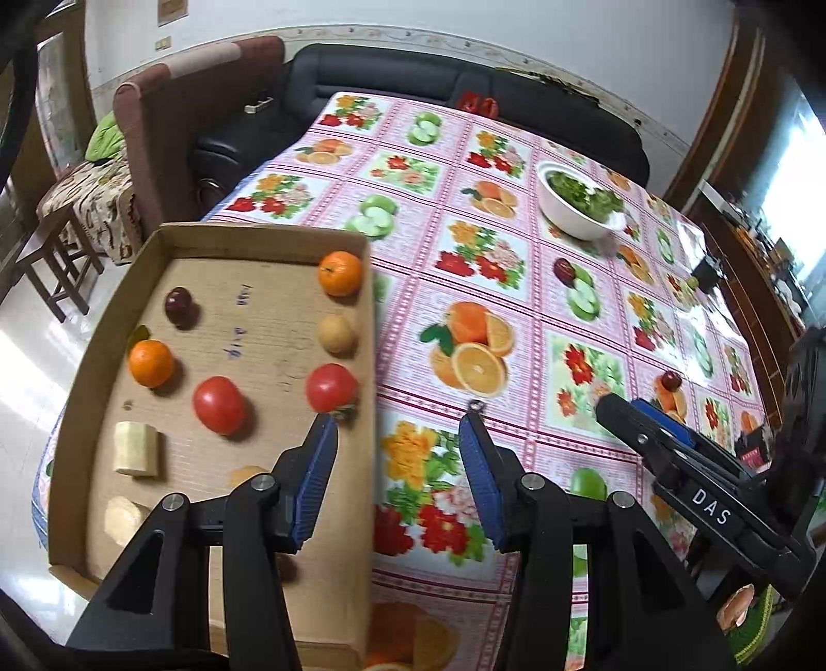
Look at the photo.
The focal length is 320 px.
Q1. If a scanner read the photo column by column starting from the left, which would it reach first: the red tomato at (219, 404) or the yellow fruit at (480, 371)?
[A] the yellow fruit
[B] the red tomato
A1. B

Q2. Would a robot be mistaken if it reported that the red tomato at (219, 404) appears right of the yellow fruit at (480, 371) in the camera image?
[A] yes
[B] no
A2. A

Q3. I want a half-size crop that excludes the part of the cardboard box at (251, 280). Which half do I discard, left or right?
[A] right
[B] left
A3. B

